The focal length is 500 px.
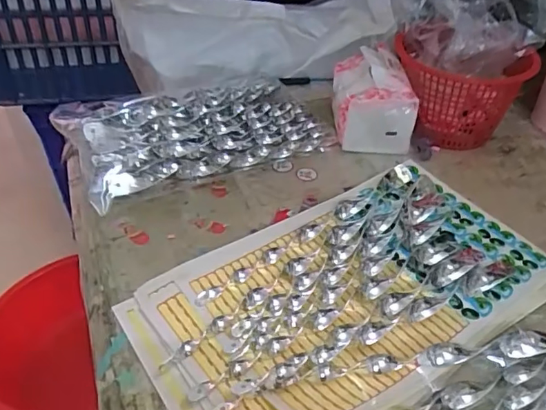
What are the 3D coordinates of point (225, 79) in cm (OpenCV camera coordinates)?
(-7.0, -19.0, 76.1)

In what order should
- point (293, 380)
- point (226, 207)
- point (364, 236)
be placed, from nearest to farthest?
point (293, 380) < point (364, 236) < point (226, 207)

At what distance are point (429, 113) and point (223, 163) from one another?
0.292 metres

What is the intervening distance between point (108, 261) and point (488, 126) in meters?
0.514

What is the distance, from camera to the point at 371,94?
627 mm

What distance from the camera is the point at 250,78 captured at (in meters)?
0.784

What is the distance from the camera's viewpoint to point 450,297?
0.446 metres

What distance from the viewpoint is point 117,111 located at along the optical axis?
634 mm

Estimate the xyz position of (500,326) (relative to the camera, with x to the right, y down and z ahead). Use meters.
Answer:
(0.208, 0.111, 0.436)

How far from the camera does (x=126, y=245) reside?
52.5cm

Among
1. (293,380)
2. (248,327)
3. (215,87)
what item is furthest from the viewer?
(215,87)

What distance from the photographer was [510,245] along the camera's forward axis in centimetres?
51.4

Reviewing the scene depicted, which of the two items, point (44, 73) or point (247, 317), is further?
point (44, 73)

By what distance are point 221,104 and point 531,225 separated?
0.436 metres

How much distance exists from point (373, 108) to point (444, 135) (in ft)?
0.390

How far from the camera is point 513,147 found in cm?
69.0

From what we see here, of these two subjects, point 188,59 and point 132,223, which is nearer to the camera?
point 132,223

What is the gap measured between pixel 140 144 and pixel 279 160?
168 millimetres

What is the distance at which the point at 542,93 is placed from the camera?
2.424ft

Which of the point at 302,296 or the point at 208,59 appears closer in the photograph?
the point at 302,296

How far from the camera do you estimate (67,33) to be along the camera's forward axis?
3.496 feet

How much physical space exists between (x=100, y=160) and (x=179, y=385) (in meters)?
0.290

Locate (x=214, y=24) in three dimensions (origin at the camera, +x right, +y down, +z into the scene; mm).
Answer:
(-90, -282, 789)
